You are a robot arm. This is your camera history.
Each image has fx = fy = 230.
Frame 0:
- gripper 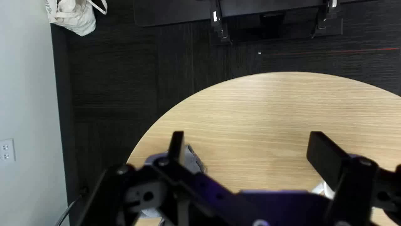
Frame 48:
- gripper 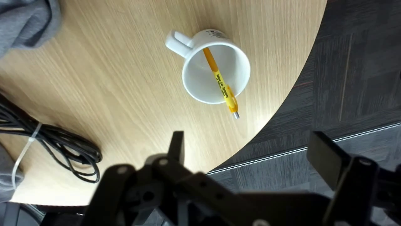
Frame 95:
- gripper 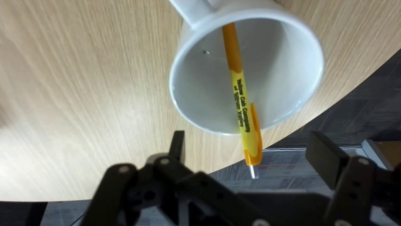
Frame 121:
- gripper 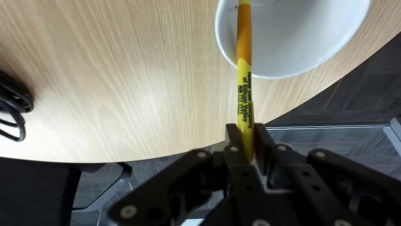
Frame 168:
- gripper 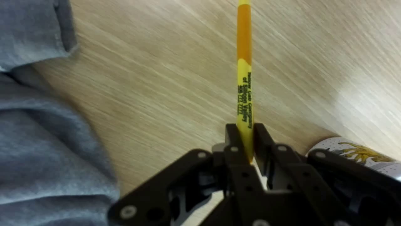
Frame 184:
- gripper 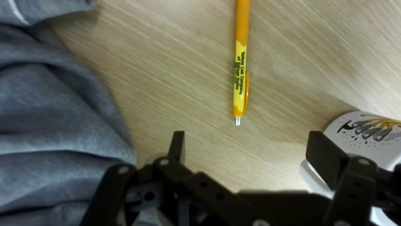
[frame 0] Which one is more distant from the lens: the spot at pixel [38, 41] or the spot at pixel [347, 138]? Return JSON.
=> {"value": "spot at pixel [38, 41]"}
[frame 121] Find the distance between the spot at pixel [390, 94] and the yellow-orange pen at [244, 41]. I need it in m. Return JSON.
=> {"value_m": 1.72}
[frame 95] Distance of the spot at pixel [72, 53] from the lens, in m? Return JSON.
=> {"value_m": 0.22}
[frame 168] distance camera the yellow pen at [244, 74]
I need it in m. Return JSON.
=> {"value_m": 0.16}
